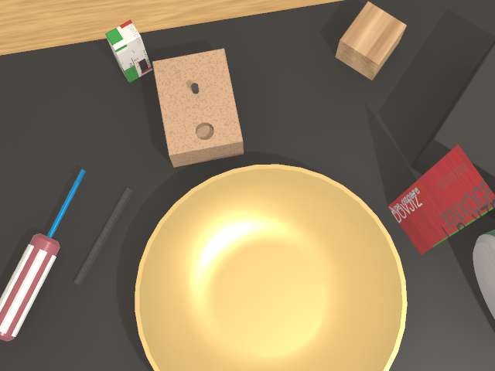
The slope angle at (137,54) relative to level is 90°.
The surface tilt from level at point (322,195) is 48°.
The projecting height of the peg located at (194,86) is 0.9 centimeters.
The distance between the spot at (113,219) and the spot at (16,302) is 8.7 centimeters.
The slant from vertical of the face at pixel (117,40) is 90°.
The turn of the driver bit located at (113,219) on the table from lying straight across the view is 63°.
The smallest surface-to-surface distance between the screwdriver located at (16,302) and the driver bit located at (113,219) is 1.9 centimeters.
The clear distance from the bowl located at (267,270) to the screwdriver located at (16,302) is 6.6 centimeters.
